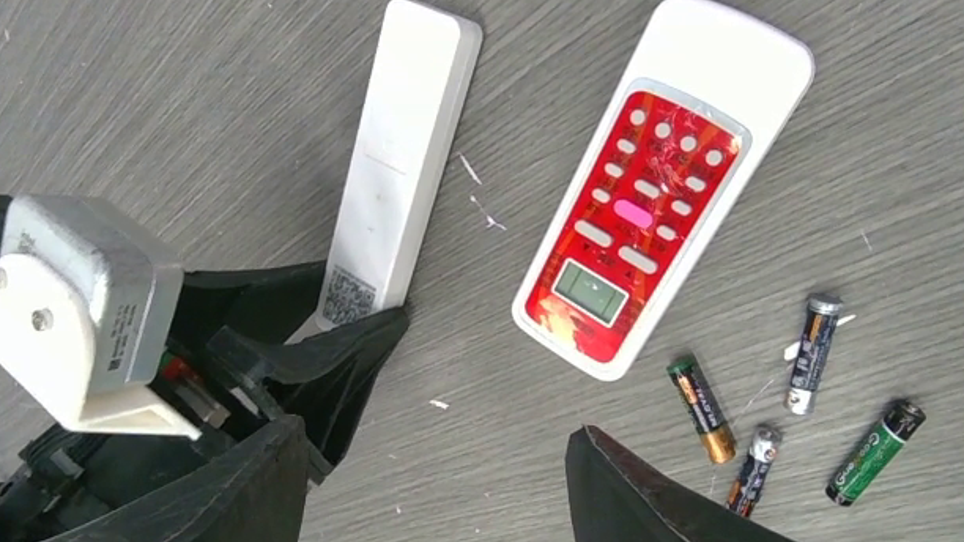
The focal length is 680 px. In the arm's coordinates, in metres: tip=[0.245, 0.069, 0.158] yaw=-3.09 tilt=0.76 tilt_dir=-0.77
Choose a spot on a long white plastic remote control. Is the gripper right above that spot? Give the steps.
Long white plastic remote control: at (717, 76)
Where the gripper would land: (632, 303)
Gap right in the picture ≈ 0.020 m
Gap up in the picture ≈ 0.078 m
Picture right, in the arm's axes = (cos(yaw), sin(yaw)) = (cos(-3.09), sin(-3.09)) = (-0.999, -0.052)
Picture up, in the arm's axes = (-sin(yaw), cos(yaw)) = (0.052, -0.999)
Move = gap right × picture right + gap up × picture up = 0.020 × (-0.999, -0.052) + 0.078 × (0.052, -0.999) = (-0.016, -0.079) m
Goal = tip + move = (0.245, 0.069) + (-0.016, -0.079) = (0.229, -0.010) m
Length of the move = √((-0.016)² + (-0.079)²) = 0.081 m
Lined up (within 0.02 m)? 0.081 ≥ 0.02, so no
